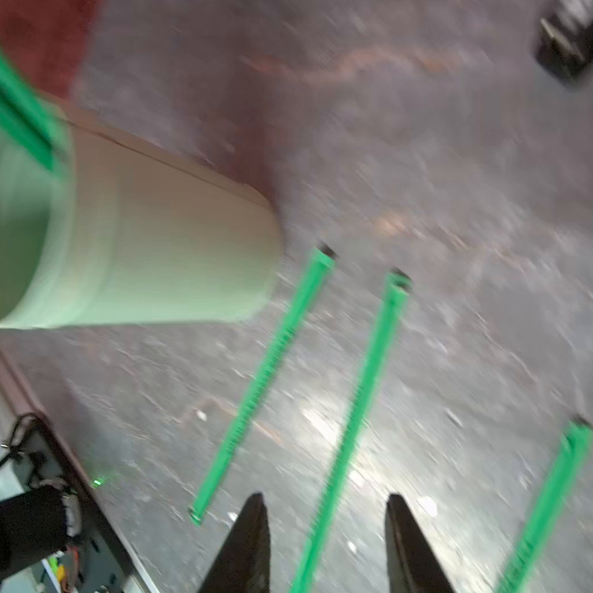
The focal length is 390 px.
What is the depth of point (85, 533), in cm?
37.8
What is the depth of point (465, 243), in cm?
23.7
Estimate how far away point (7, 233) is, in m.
0.221
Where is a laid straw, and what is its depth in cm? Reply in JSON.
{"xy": [322, 259], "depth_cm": 27.8}
